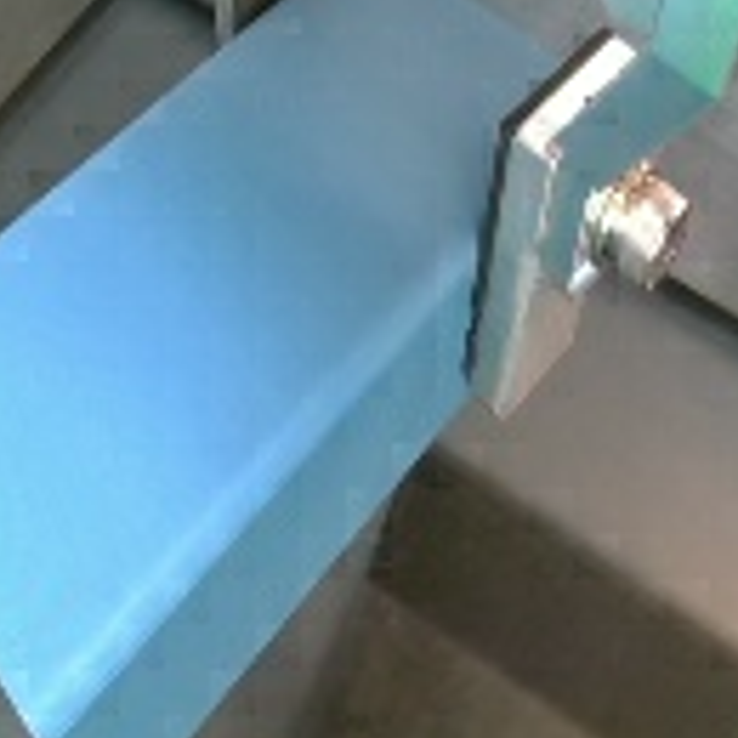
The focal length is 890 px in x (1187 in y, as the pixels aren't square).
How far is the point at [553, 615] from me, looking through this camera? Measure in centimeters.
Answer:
27.5 cm, roughly.
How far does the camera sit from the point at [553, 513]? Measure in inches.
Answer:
I'd say 12.5 in.
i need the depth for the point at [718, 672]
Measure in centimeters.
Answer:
Approximately 26.2 cm.
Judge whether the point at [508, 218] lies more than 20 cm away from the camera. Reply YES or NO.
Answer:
NO
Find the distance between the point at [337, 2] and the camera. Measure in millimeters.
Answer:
155 mm.
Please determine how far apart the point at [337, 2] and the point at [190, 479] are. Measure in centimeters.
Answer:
~7.4 cm
